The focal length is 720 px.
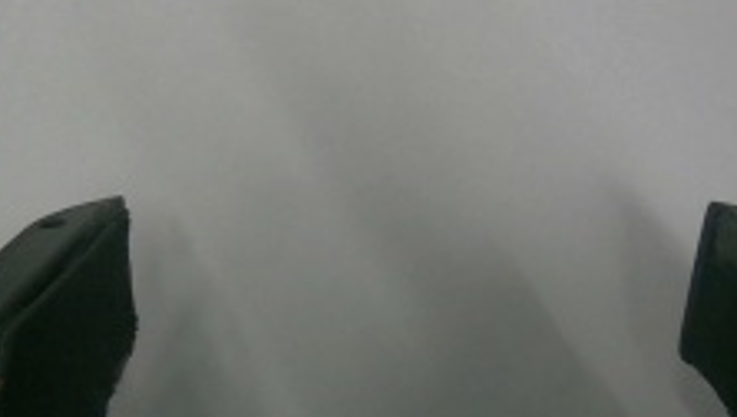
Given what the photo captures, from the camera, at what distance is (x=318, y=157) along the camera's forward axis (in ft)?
0.42

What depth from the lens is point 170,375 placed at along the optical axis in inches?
4.39

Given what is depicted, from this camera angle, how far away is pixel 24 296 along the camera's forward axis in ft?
0.22

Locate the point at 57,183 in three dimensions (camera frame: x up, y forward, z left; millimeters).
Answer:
(4, 120, 53)

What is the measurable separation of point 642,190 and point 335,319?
0.06 m

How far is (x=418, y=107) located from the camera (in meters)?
0.13

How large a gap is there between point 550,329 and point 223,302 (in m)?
0.05

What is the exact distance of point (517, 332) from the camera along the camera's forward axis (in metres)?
0.12

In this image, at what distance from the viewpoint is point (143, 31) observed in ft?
0.43

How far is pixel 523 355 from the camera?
4.70 inches

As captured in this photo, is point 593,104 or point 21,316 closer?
point 21,316

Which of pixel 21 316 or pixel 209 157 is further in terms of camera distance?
pixel 209 157

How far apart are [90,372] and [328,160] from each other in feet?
0.20

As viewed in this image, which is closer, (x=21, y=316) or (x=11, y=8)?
(x=21, y=316)

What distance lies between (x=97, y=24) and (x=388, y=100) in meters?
0.06

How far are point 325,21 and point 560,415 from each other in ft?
0.27

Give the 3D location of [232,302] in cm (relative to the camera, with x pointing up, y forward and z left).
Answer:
(-1.5, 11.7, 2.2)

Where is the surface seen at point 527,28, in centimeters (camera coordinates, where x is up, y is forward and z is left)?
(3.5, 14.3, -3.1)

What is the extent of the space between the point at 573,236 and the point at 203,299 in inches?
2.54

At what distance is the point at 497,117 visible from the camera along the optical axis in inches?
5.30

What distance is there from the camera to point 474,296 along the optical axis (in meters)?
0.12
